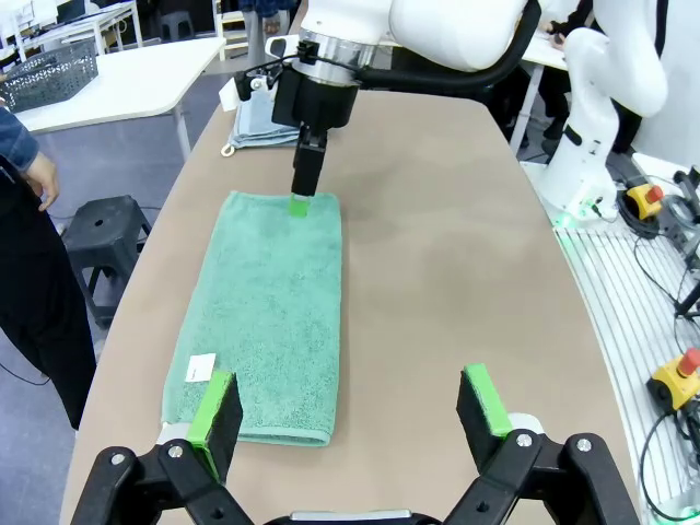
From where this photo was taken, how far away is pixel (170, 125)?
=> About 2.47 m
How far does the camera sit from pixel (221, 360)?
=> About 0.39 m
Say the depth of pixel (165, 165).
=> About 2.15 m
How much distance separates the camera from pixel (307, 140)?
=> About 0.42 m
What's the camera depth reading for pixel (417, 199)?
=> About 0.59 m
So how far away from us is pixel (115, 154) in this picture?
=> About 2.24 m
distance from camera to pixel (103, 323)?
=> About 1.40 m
